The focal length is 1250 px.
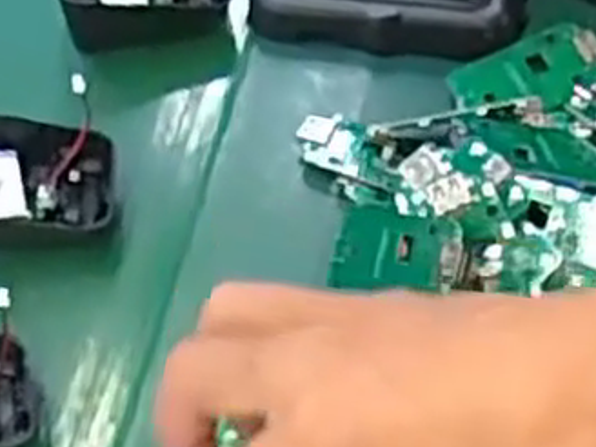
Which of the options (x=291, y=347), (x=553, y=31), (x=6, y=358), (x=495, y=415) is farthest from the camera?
(x=553, y=31)

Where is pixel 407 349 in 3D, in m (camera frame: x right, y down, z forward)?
(0.028, 0.032, 0.316)

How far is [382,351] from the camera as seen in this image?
0.317 meters

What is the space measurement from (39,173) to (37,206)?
1.4cm

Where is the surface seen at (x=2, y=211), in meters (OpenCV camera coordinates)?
(-0.106, -0.004, 0.458)

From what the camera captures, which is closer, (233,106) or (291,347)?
(291,347)

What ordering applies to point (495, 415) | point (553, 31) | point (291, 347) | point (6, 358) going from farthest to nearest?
point (553, 31), point (6, 358), point (291, 347), point (495, 415)

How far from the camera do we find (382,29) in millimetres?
491

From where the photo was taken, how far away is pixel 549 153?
17.62 inches

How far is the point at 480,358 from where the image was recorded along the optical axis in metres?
0.310

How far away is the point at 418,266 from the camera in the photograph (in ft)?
1.369

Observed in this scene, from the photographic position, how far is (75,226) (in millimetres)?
459

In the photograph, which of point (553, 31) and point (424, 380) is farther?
point (553, 31)

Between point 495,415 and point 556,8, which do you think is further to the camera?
point 556,8

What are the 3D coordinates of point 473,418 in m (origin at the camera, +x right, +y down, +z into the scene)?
(0.043, 0.048, 0.300)

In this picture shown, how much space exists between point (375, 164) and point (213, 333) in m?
0.138

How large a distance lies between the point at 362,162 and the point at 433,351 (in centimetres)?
16.1

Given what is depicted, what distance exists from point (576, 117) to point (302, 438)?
214mm

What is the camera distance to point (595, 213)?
1.378 feet

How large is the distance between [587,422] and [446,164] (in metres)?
0.148

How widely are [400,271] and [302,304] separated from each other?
7.9 centimetres

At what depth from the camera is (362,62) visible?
499 mm

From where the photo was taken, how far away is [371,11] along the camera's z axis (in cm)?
48.8
